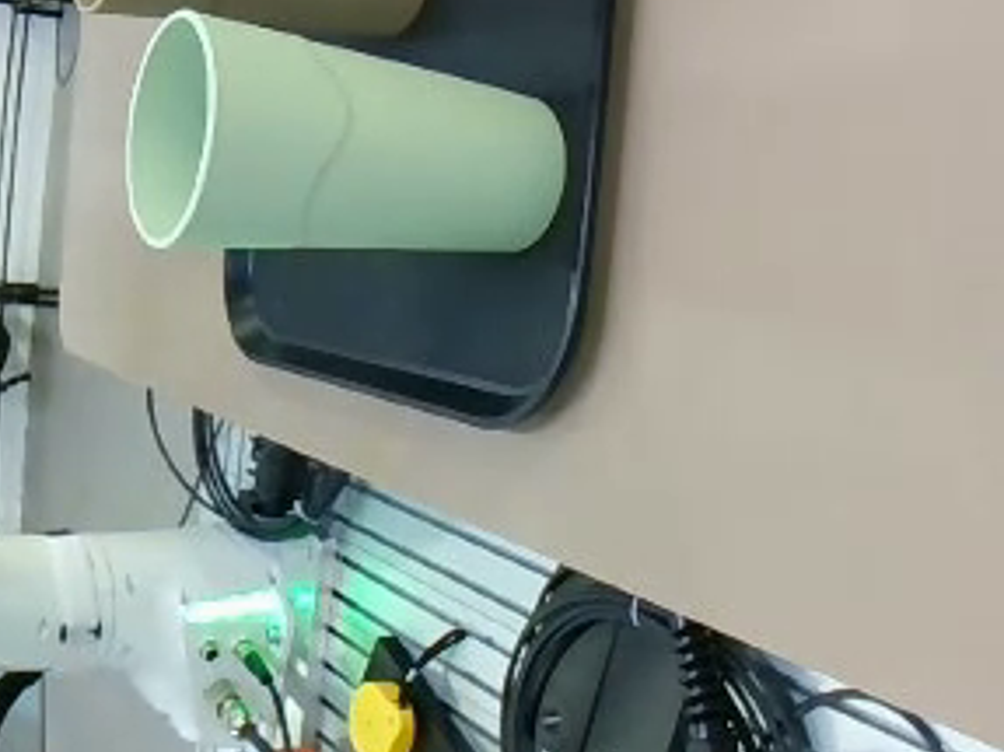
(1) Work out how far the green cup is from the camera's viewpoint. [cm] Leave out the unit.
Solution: 44.2
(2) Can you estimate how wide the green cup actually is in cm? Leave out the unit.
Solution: 7.4
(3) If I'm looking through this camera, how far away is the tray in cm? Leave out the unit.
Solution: 53.8
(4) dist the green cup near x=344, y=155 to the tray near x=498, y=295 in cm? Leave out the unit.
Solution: 12.3
